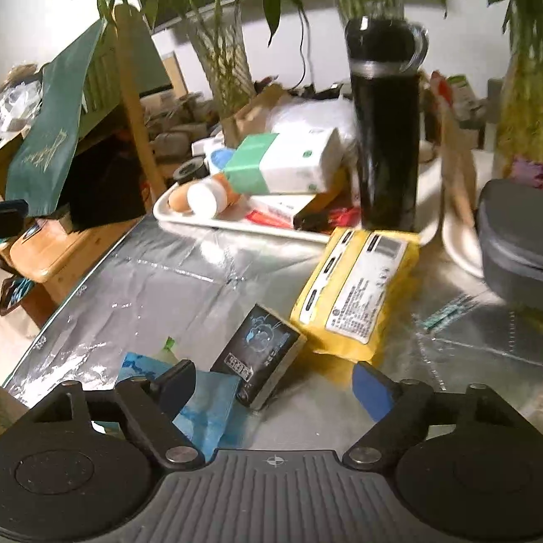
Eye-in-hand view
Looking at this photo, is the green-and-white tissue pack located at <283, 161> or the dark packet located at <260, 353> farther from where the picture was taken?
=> the green-and-white tissue pack
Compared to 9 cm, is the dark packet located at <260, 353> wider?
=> no
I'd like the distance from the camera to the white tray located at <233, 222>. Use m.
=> about 0.417 m
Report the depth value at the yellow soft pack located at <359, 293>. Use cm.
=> about 24.6 cm
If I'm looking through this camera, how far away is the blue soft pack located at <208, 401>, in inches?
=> about 8.9 in
